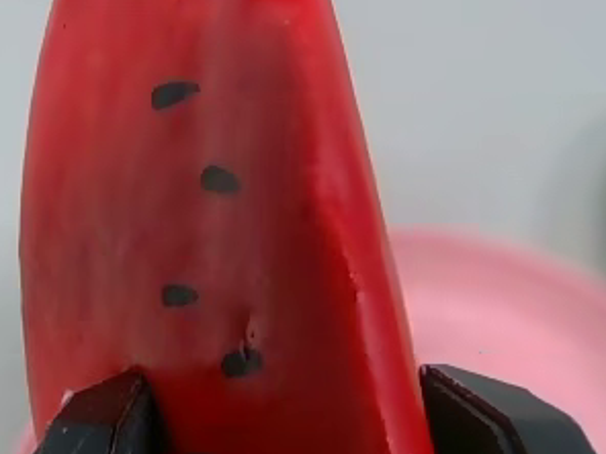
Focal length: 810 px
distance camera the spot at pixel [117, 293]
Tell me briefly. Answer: Roughly 10.0 centimetres from the viewpoint.
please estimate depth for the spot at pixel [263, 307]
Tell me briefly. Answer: Roughly 7.8 centimetres.
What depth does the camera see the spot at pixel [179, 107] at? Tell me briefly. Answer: That's 8.9 centimetres.
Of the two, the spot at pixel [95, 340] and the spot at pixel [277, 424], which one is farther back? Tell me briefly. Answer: the spot at pixel [95, 340]
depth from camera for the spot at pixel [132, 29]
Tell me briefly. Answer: Roughly 9.9 centimetres.
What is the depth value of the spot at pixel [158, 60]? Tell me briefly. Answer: I'd estimate 9.3 centimetres.
